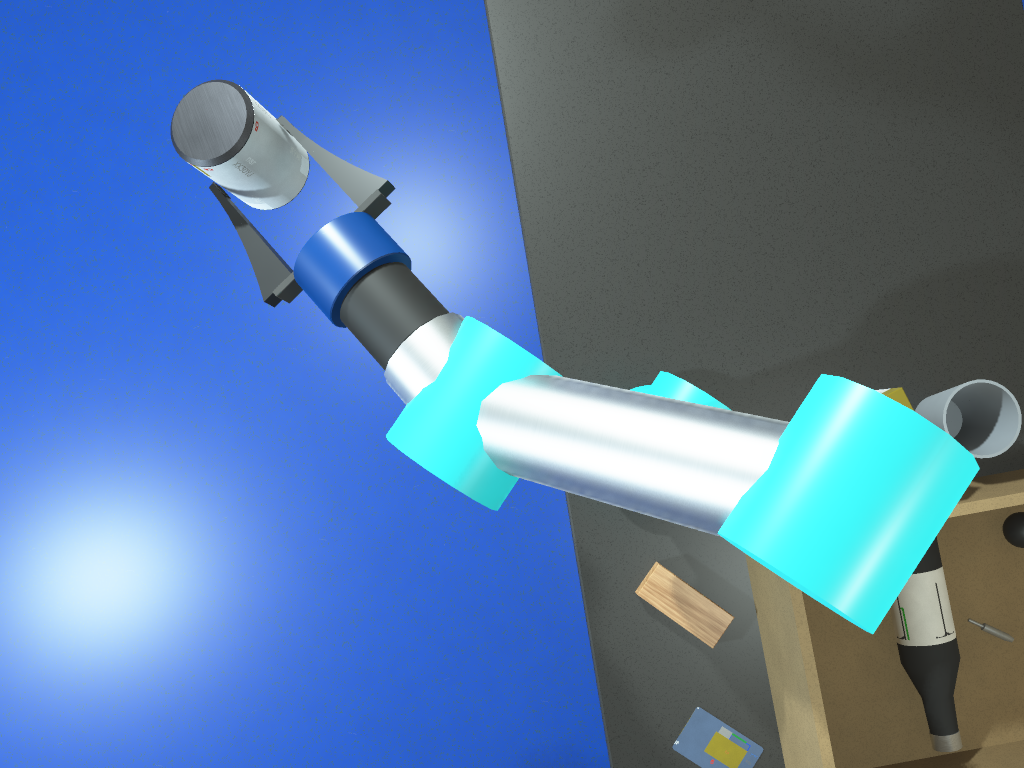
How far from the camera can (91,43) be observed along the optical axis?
6.869 feet

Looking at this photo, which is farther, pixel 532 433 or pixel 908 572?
pixel 532 433

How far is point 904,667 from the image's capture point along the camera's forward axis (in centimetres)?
108.7

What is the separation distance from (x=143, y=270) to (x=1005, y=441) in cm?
164.9

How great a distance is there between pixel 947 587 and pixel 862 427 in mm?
677

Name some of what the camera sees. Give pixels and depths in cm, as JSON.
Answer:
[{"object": "card", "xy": [715, 743], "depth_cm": 111.6}, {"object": "bottle", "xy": [930, 646], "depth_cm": 106.1}]

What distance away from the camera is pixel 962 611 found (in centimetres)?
112.1

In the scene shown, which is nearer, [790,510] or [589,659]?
[790,510]

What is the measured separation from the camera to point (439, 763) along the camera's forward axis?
2030 mm

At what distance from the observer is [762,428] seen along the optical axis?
601 mm

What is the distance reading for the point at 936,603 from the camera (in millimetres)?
1063

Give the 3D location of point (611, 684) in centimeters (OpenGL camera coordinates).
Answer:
(10.9, -33.0, -112.0)

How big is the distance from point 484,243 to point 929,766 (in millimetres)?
1307

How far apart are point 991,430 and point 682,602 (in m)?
0.371

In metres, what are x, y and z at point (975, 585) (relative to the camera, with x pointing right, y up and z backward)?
(0.509, -0.221, -1.122)

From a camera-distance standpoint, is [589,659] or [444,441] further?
[589,659]

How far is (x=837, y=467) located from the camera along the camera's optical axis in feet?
1.784

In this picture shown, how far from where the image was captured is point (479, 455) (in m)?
0.724
